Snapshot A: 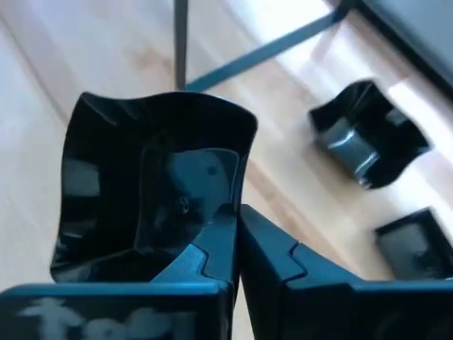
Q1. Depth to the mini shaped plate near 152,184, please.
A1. 13.4 cm

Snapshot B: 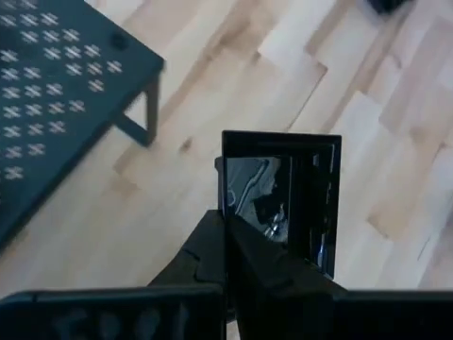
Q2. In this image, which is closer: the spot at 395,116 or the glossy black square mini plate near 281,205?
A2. the glossy black square mini plate near 281,205

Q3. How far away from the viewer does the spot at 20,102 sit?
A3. 15.5 cm

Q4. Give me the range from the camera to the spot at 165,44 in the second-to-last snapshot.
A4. 31.3 cm

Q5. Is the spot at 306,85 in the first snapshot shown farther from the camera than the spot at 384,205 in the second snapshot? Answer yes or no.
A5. no

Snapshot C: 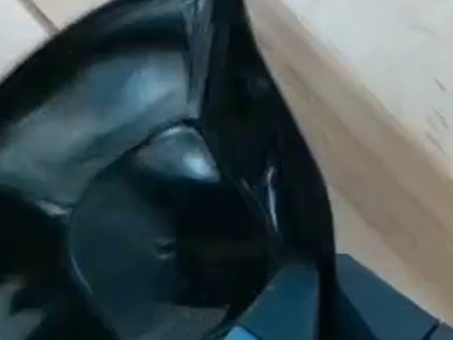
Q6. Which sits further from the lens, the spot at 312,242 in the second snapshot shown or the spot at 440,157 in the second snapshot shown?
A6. the spot at 440,157 in the second snapshot shown

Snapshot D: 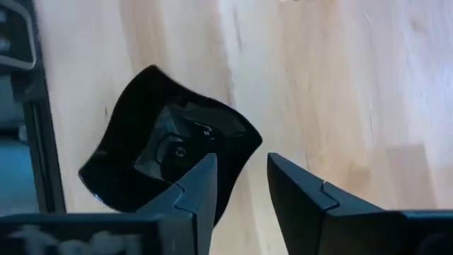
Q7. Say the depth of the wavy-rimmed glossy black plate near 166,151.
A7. 16.9 cm

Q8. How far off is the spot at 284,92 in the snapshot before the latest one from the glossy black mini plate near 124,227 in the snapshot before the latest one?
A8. 4.7 cm

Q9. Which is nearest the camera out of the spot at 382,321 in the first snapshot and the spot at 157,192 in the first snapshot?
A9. the spot at 382,321 in the first snapshot

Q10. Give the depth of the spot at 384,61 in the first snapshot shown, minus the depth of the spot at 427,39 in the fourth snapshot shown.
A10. 17.7 cm

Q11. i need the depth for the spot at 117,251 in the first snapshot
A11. 13.7 cm

